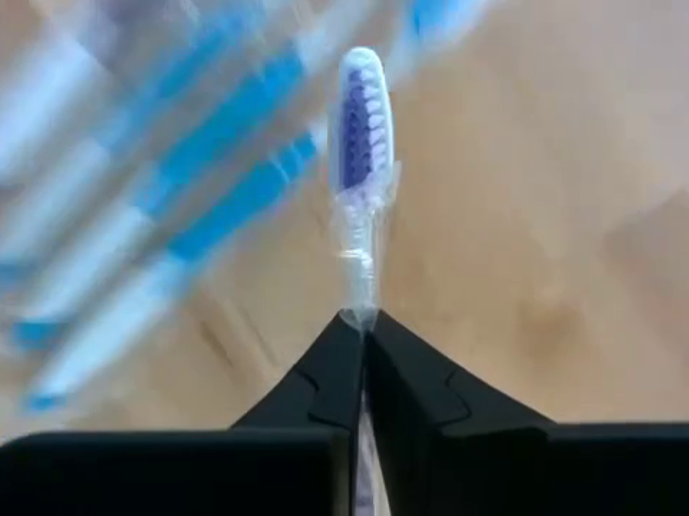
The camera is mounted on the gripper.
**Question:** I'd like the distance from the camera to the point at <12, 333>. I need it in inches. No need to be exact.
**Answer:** 6

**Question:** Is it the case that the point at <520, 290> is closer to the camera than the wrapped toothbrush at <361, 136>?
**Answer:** No.

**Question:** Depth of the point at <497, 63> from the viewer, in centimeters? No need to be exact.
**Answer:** 13

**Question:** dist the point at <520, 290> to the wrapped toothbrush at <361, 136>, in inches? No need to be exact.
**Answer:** 3

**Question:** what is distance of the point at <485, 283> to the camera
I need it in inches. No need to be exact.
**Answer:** 6

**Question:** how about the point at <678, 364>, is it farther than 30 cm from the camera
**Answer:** No.

